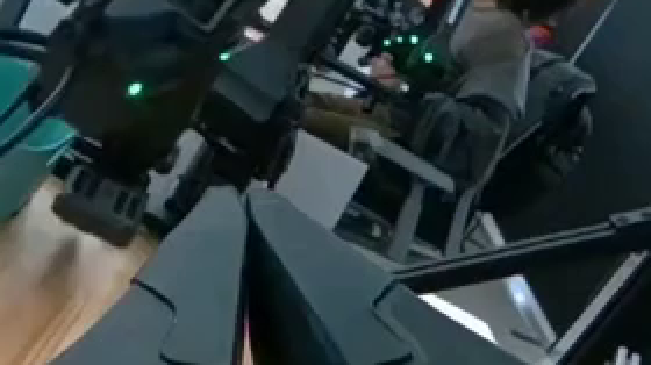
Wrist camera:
In this image, the depth of the point at (505,177) is roughly 234.1 centimeters.
Between the point at (8,184) and the point at (624,354), the distance is 53.3 centimeters.
Measured from the camera, the point at (168,289) is 7.2 centimeters away.
